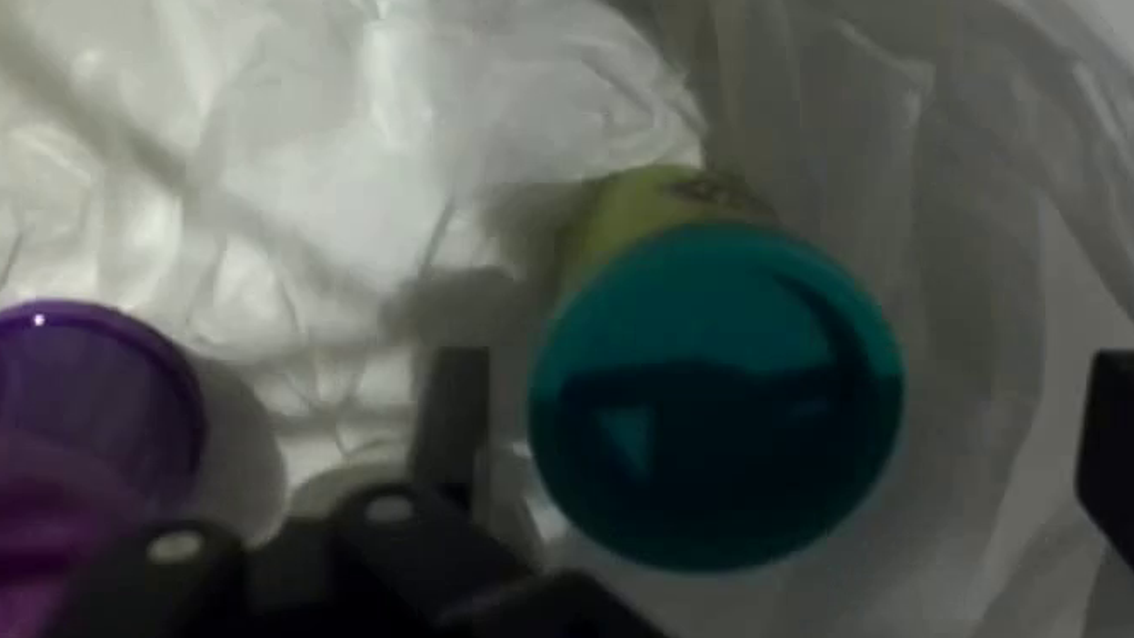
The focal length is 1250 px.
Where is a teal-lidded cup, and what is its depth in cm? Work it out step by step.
Pixel: (717, 394)
Opposite edges: (540, 336), (901, 423)
Span in pixels = sqrt((901 - 540)**2 + (423 - 336)**2) = 371 px
Actual span ~ 5.0 cm
Depth = focal length * actual span / span in pixels = 1250 * 5.0 / 371 = 16.8 cm
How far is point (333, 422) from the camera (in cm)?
21.9
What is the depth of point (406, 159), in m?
0.204
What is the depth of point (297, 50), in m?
0.194
